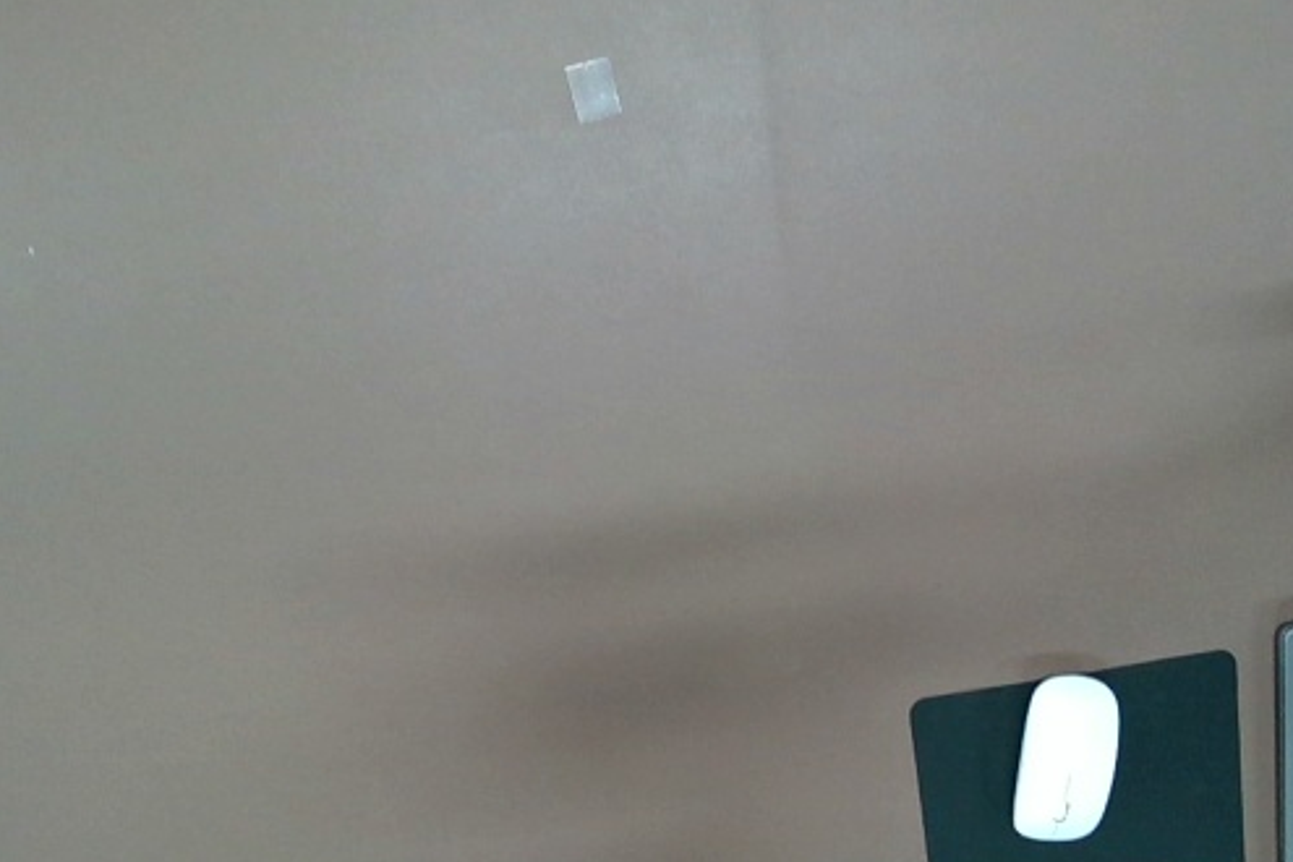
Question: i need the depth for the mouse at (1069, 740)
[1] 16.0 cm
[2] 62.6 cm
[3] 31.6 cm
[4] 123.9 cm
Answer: 2

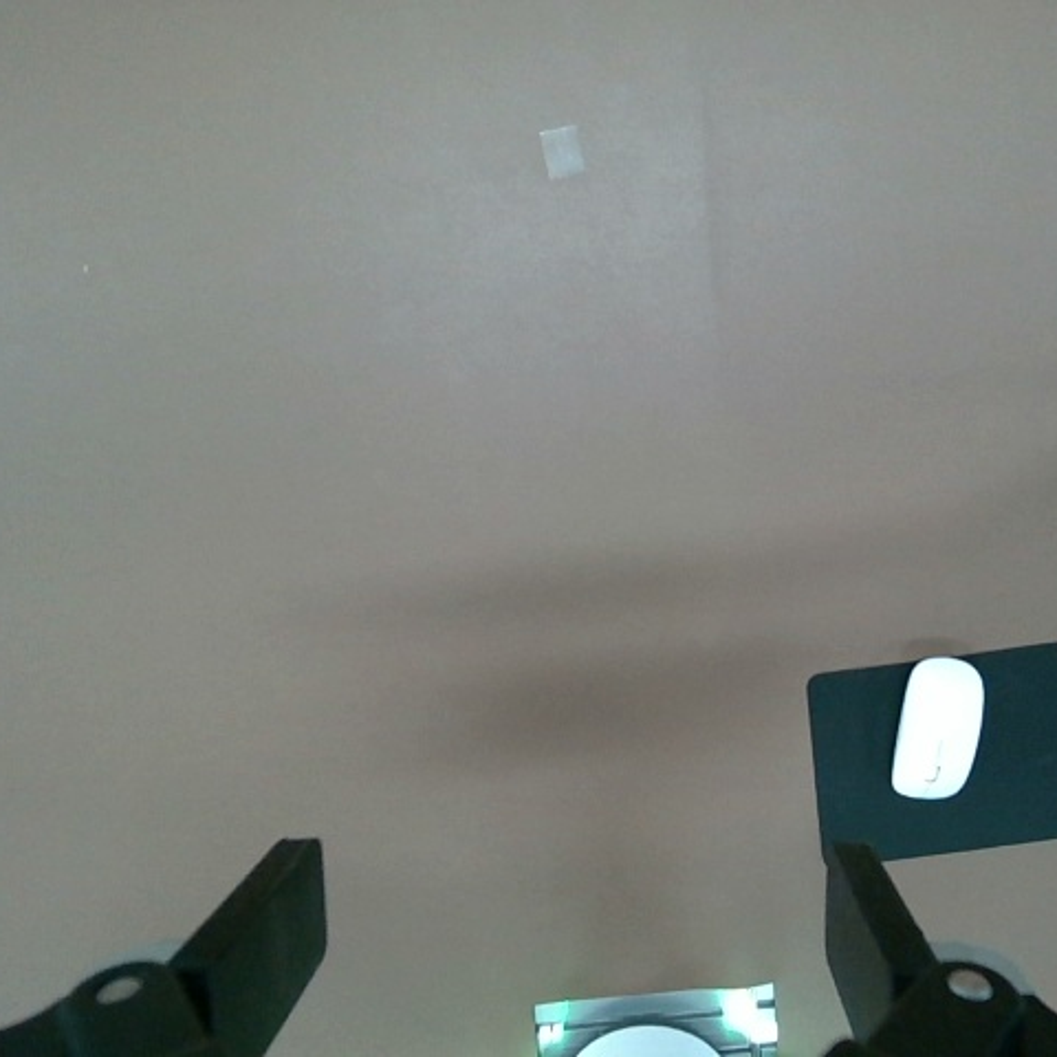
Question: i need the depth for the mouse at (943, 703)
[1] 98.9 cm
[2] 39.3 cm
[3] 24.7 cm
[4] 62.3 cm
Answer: 4

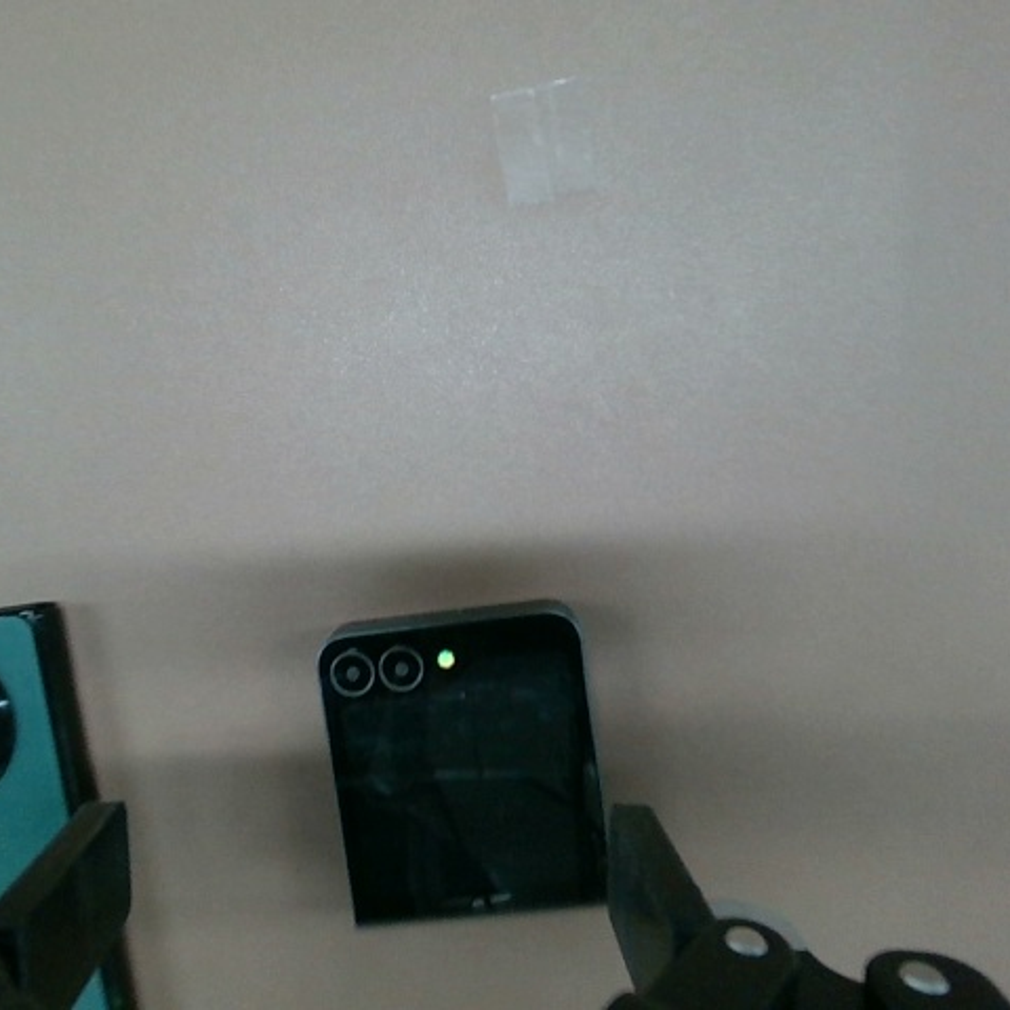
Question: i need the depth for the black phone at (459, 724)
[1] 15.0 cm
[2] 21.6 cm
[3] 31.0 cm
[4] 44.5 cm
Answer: 2

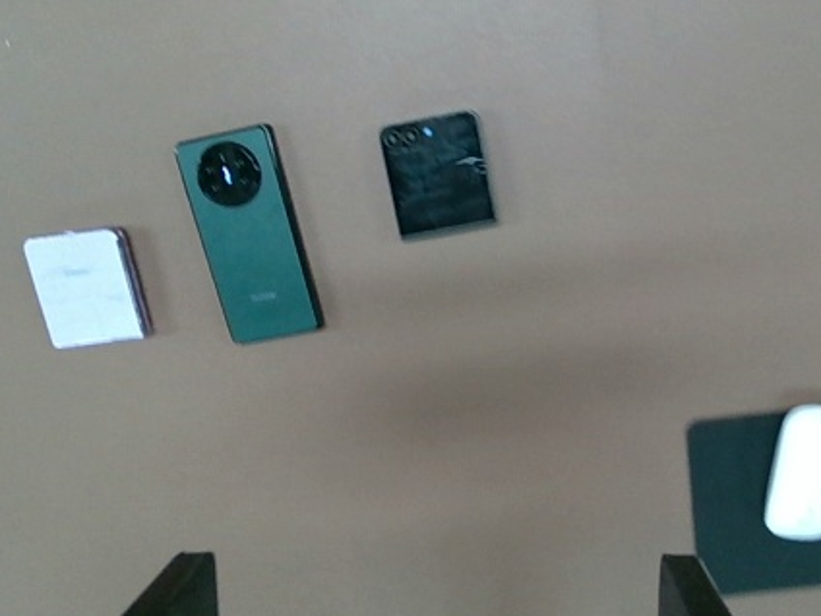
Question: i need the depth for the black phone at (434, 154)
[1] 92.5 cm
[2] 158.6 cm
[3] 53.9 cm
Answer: 3

